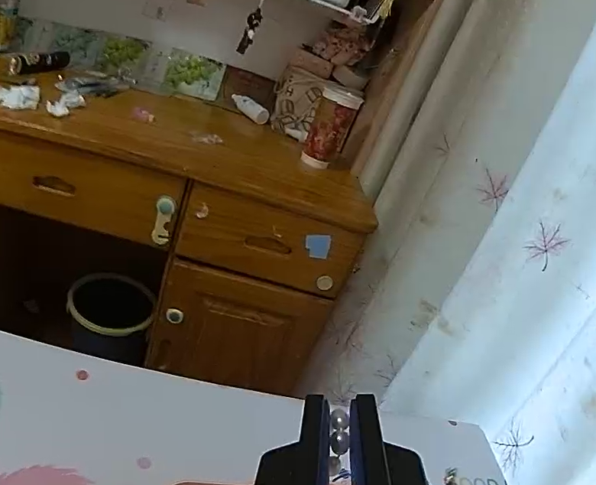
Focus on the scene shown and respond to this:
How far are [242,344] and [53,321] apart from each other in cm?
74.4

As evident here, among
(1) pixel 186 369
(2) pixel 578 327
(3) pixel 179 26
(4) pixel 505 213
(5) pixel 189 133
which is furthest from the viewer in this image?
(3) pixel 179 26

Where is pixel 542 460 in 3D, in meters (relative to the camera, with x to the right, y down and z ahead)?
(0.274, 0.239, 0.435)

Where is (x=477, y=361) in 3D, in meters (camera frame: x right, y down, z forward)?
(0.231, 0.151, 0.564)

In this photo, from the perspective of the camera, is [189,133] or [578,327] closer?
[578,327]

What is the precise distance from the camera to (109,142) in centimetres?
74.9

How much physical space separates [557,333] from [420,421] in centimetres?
20.0

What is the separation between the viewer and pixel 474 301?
0.544 m

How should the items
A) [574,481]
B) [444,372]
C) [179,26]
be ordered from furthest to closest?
[179,26] → [444,372] → [574,481]

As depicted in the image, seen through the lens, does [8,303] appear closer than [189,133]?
No

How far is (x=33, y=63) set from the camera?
36.44 inches

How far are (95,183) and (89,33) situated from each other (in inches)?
24.47

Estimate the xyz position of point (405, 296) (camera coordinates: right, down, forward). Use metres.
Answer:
(0.165, 0.082, 0.709)

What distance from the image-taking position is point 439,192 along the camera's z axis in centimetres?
69.7

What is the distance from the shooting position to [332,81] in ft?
3.776

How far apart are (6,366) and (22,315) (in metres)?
1.069

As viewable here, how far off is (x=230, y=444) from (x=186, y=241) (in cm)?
48.9

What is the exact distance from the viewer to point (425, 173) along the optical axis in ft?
2.537

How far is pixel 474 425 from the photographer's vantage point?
56.2 centimetres

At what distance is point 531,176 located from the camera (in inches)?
19.23

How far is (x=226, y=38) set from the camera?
1165 millimetres

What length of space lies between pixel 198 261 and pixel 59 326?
2.431ft

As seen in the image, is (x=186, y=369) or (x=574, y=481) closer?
(x=574, y=481)
